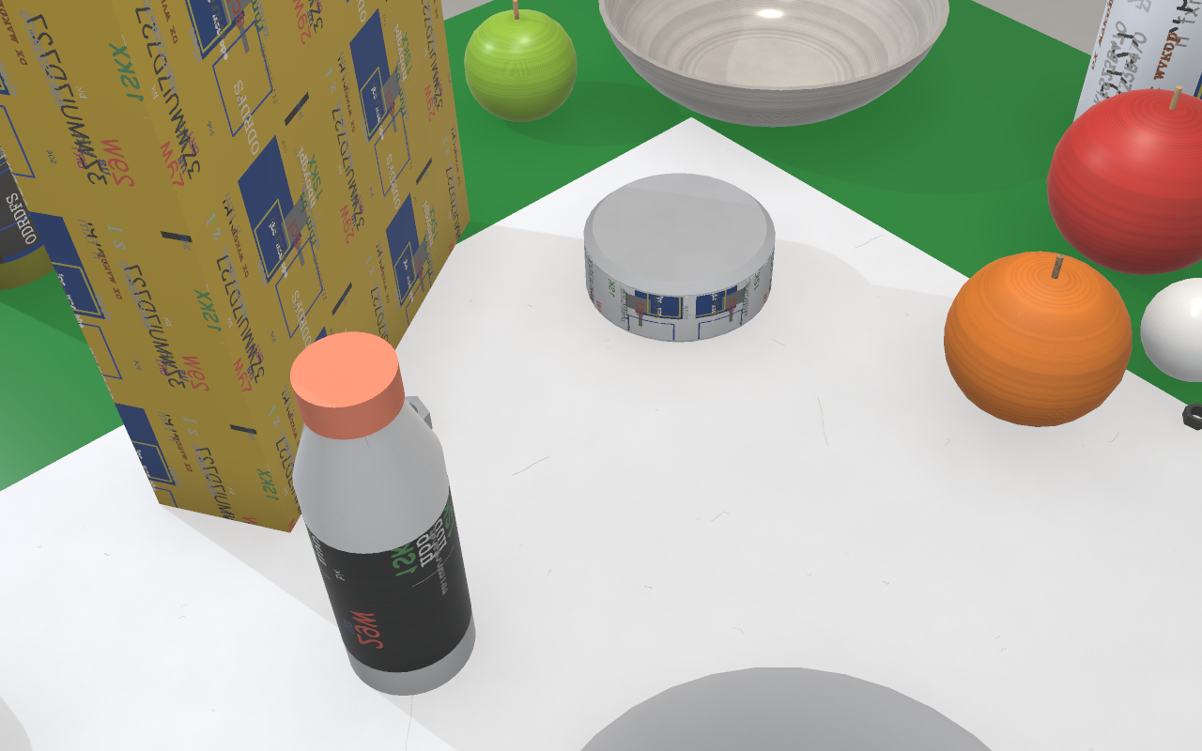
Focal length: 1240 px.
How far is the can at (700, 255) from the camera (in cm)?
53.4
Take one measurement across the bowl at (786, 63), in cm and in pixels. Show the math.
Actual size ≈ 14.3 cm
Endpoints: (629, 63), (918, 63)
Size in pixels = 918 - 629 = 289 px
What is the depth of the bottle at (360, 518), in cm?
37.1
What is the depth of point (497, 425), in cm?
51.3
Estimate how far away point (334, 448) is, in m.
0.35
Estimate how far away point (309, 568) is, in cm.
46.5
